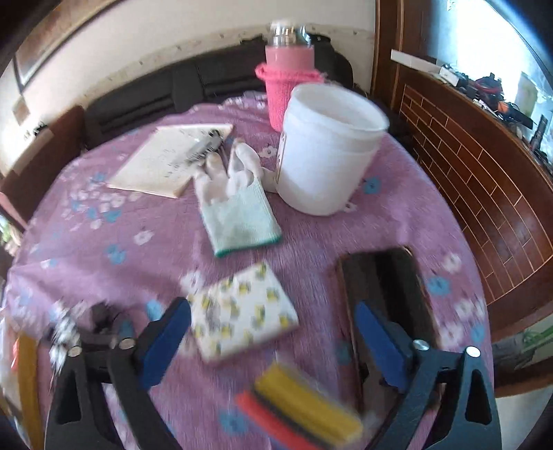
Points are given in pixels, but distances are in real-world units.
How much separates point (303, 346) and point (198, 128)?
378 millimetres

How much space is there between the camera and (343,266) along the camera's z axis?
17.2cm

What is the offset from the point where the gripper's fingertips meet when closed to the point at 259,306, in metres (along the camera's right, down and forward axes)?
(-0.011, 0.011, 0.014)

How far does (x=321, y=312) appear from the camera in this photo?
0.158m

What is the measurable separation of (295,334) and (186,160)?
26.7 centimetres

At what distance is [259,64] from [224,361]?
1.326 meters

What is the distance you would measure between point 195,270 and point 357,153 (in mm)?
172

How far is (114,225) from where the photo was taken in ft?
0.770

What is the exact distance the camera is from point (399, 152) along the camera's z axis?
8.03 inches

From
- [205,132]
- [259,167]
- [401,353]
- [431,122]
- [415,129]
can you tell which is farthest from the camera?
[415,129]

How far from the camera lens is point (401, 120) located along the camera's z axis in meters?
0.763

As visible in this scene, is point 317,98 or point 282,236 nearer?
point 317,98

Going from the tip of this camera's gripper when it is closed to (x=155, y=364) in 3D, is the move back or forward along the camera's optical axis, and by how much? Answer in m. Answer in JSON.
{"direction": "back", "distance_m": 0.067}

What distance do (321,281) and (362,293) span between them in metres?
0.036

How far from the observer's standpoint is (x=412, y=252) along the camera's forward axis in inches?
6.63

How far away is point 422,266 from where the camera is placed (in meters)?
0.159

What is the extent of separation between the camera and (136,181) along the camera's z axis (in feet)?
0.918

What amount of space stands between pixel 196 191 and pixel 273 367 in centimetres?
20.6

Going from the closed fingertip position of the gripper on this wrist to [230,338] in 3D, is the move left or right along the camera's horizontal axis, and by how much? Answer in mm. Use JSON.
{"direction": "left", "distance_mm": 31}

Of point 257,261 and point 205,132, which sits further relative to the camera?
point 205,132

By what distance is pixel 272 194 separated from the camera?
0.225 m

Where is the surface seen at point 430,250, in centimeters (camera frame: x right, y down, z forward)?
(14.8, 1.1, 16.0)

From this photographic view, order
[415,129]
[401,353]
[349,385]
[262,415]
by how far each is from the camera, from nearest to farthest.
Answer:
[401,353] → [262,415] → [349,385] → [415,129]

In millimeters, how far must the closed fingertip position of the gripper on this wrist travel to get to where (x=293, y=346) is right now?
50

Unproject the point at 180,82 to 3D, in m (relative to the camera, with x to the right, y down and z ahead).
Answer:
(-0.540, -0.906, 0.902)

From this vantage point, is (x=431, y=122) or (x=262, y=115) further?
(x=431, y=122)

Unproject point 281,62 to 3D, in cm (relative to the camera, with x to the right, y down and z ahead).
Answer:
(1.1, -23.3, 21.0)
